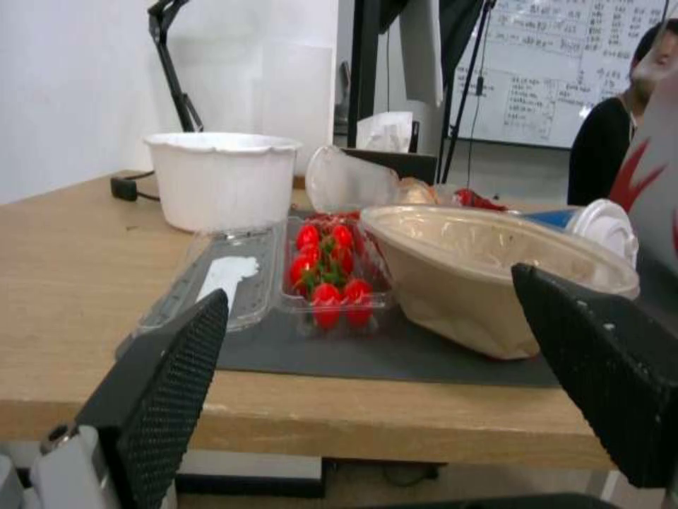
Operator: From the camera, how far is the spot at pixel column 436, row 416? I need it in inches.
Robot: 8.2
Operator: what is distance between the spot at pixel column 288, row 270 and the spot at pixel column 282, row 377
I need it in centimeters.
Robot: 11.4
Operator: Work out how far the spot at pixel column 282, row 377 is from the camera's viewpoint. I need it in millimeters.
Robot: 228
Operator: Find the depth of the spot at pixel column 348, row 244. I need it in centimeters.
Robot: 40.7
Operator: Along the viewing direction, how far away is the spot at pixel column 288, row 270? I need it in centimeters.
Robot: 32.9
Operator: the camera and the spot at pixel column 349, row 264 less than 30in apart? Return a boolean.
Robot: True
